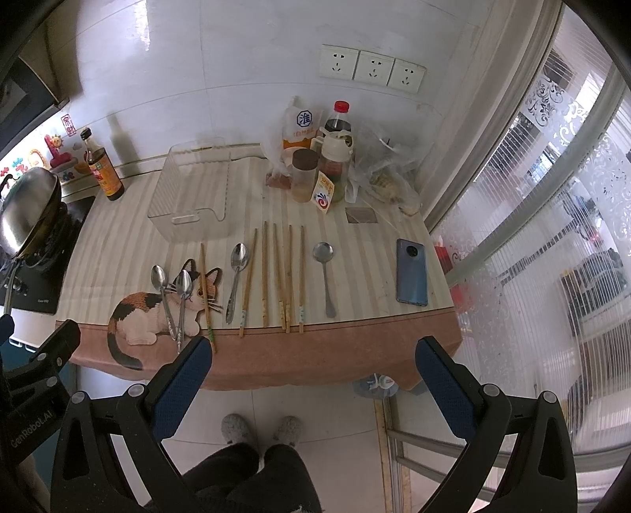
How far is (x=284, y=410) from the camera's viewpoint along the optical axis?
999 millimetres

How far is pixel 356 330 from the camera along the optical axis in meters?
0.438

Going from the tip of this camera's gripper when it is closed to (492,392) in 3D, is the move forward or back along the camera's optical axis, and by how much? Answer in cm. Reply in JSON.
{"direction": "back", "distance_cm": 6.8}

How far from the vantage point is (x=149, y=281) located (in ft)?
1.398

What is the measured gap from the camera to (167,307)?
407 millimetres

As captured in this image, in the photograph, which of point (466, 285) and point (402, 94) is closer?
point (402, 94)

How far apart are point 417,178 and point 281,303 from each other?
53.1cm

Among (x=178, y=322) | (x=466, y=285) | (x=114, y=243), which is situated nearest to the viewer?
(x=178, y=322)

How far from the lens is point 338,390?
1082 millimetres

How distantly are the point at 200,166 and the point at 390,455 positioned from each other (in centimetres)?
146.3

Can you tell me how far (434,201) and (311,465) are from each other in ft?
3.964

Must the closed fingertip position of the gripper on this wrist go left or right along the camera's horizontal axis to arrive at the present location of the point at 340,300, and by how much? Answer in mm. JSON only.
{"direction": "right", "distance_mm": 47}

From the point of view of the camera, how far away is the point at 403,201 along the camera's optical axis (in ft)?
1.772

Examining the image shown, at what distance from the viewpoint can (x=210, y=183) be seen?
1.854ft

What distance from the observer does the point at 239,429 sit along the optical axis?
87.0 cm

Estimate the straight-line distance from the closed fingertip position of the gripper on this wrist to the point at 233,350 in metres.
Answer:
0.317

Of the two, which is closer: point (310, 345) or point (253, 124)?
point (310, 345)

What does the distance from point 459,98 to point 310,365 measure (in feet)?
2.206

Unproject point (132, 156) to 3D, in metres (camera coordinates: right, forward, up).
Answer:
(-0.538, 0.511, 0.329)

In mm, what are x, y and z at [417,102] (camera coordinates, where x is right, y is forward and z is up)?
(274, 500, 441)

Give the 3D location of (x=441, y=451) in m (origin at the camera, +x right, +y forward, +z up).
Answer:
(0.420, 0.550, -0.607)

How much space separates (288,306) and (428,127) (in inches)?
23.90

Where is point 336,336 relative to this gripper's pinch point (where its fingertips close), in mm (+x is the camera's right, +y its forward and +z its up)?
(37, 299, -87)

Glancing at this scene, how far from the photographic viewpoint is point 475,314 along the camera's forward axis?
564 mm

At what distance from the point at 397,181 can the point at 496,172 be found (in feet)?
0.850

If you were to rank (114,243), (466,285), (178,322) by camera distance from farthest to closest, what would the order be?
(466,285) → (114,243) → (178,322)

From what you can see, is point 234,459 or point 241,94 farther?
point 234,459
